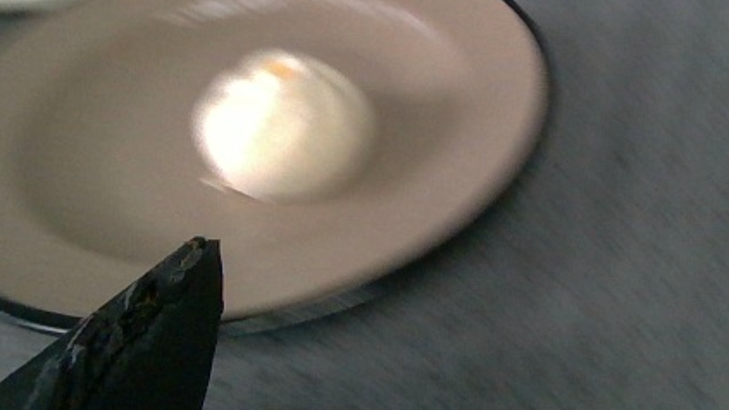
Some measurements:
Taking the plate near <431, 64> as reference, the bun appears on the left side in the photo.
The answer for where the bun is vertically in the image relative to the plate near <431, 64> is down.
